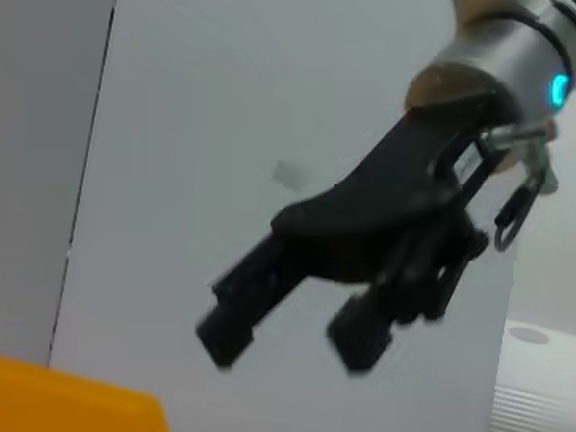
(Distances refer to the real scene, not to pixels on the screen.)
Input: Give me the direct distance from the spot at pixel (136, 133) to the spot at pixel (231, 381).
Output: 0.243 metres
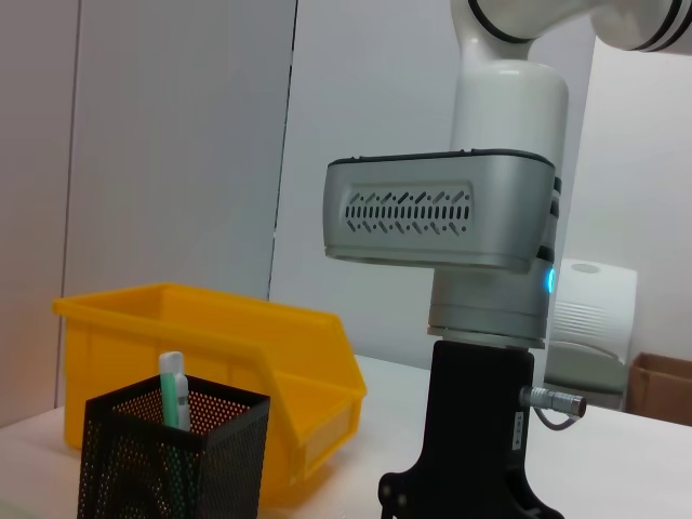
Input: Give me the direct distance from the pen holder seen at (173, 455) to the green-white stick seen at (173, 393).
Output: 0.059 metres
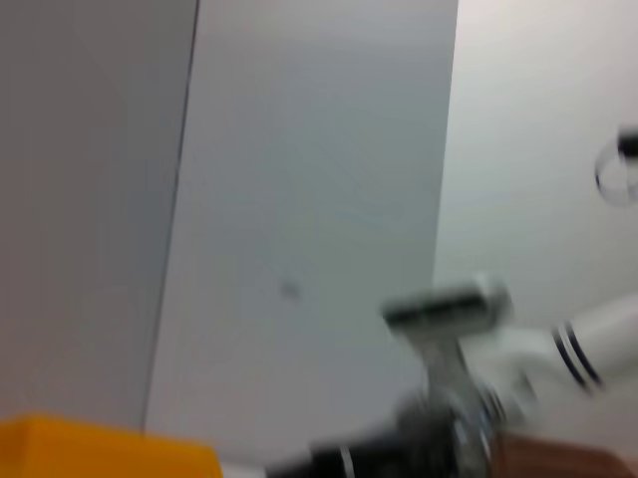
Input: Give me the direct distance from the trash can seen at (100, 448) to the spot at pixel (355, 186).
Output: 0.495 metres
